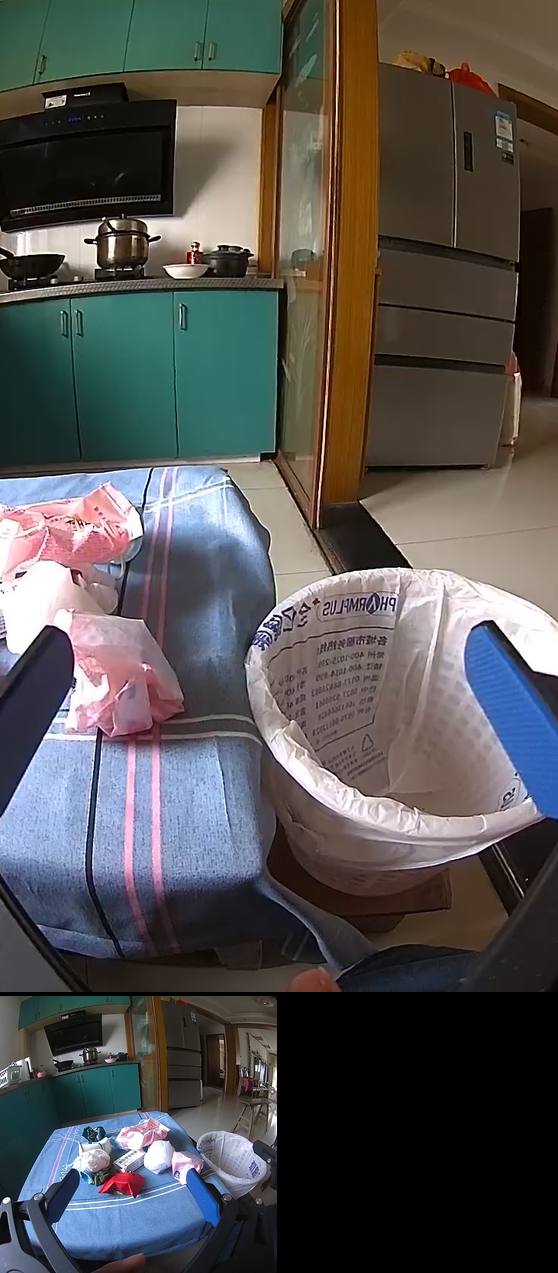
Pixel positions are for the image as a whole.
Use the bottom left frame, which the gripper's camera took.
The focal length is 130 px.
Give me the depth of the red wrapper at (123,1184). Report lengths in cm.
About 24.2 cm from the camera.
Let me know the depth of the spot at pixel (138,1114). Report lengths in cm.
Roughly 61.7 cm.
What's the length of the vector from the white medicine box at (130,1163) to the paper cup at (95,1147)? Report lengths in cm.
It comes to 9.8 cm.
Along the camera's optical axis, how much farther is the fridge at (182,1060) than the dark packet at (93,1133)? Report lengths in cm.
127.5 cm.
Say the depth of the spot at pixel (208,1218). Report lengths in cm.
I'd estimate 6.4 cm.
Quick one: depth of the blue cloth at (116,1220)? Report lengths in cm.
It's roughly 20.3 cm from the lens.
